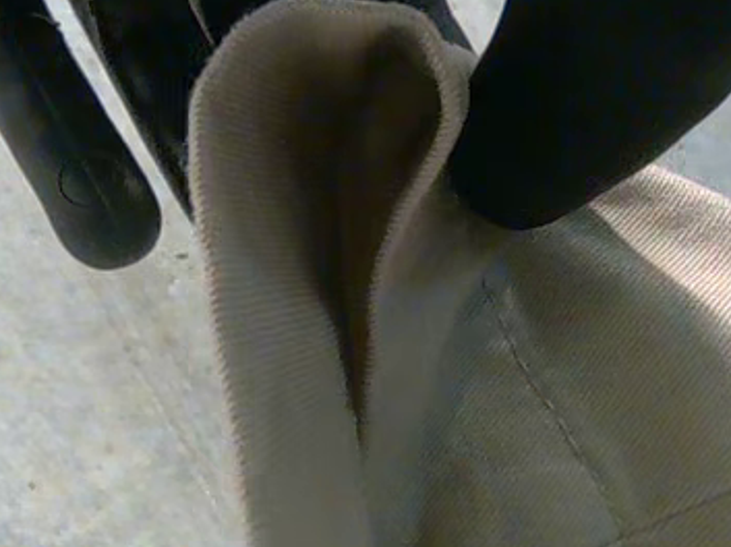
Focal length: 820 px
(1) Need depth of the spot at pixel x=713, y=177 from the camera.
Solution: Approximately 1.064 meters.
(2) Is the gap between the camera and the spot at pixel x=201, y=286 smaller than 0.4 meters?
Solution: nope
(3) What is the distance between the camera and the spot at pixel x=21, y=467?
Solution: 0.673 meters.
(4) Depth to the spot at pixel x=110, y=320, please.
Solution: It's about 0.723 meters away.
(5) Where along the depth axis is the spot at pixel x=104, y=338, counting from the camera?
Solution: Its depth is about 0.718 meters.
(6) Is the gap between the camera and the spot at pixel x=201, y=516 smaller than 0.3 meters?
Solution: nope
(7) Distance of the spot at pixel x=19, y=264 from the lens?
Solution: Looks like 0.697 meters.
